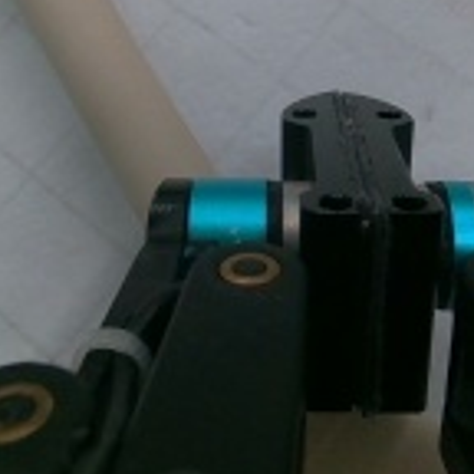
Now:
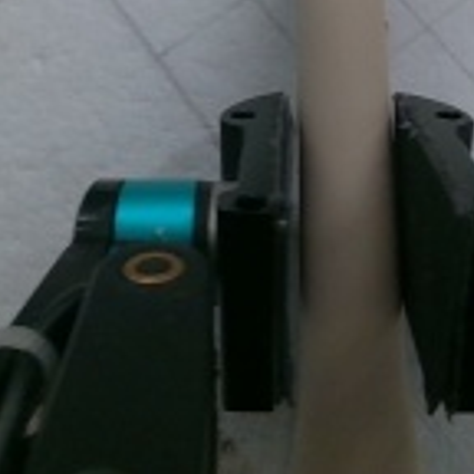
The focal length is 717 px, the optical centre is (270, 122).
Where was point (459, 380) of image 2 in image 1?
on the gripper
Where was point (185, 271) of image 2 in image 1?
on the gripper
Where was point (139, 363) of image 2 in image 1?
on the gripper
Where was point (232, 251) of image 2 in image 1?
on the gripper
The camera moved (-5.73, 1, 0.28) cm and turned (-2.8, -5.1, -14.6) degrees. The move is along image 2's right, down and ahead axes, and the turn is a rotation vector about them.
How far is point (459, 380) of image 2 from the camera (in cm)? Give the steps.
Same point in image 1: it moves with the camera, so can't triangulate
Depth by eye ≈ 7.3 cm
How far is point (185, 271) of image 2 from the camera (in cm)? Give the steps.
Same point in image 1: it moves with the camera, so can't triangulate
Depth by eye ≈ 6.7 cm
